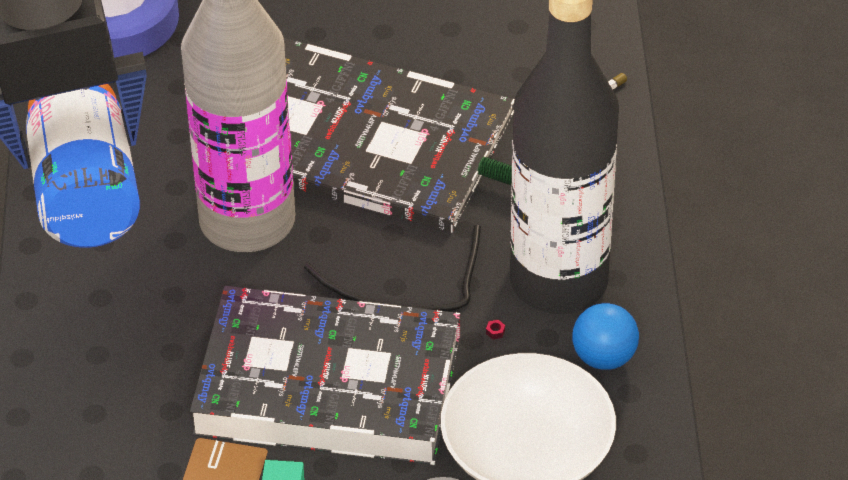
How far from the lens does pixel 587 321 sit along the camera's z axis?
6.668 ft

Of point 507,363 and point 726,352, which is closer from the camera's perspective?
point 507,363

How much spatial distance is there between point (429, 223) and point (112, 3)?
0.333 m

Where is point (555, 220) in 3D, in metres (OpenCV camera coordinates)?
(0.096, -0.014, 2.018)

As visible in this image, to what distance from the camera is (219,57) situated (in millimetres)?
1995

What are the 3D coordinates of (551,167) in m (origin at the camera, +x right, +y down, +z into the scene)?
(0.092, -0.052, 1.978)

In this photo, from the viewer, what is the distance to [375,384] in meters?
2.016

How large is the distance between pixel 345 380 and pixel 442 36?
1.309 feet

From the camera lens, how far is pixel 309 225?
2.159 meters

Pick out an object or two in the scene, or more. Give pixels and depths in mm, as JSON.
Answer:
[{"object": "bottle", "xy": [563, 170], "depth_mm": 1978}, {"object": "nut", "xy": [493, 326], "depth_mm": 2085}]

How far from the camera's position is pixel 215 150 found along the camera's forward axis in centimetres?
206.1

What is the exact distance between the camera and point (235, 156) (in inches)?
81.13

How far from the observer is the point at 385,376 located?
2021 millimetres

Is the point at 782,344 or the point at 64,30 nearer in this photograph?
the point at 64,30

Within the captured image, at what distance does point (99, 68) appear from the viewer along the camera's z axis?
1894 mm

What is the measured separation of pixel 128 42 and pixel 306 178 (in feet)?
0.684

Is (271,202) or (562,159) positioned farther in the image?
(271,202)

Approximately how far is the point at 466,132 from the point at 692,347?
28.73 inches
